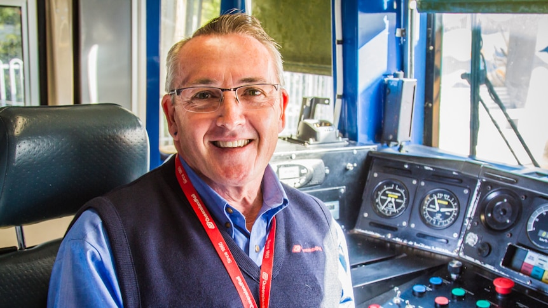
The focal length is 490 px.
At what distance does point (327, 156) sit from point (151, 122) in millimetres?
1067

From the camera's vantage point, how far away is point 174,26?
3.10m

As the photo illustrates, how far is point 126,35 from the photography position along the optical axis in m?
2.78

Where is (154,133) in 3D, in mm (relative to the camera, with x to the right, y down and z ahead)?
(-723, -127, 2941)

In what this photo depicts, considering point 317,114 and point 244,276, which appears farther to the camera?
point 317,114

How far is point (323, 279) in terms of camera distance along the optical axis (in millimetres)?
1507

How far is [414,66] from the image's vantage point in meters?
3.05

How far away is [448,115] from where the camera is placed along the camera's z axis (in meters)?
2.97

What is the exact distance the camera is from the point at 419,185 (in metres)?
2.70

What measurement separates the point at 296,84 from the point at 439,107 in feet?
3.59

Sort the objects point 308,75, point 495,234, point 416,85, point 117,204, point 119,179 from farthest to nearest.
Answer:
point 308,75, point 416,85, point 495,234, point 119,179, point 117,204

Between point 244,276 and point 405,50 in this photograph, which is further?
point 405,50

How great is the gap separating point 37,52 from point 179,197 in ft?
5.15

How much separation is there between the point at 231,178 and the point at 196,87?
28 cm

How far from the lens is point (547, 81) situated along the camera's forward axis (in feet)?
7.91

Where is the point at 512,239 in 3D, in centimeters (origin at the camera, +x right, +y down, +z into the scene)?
(111, 40, 226)

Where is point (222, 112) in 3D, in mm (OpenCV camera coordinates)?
(-148, -120, 1389)

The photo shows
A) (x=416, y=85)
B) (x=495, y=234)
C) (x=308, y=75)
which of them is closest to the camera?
(x=495, y=234)

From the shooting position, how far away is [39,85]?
8.23 ft

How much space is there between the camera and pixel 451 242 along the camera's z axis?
2.53 metres

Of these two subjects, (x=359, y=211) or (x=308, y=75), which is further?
(x=308, y=75)

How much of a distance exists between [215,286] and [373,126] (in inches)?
78.6

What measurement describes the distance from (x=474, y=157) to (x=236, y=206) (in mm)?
1665
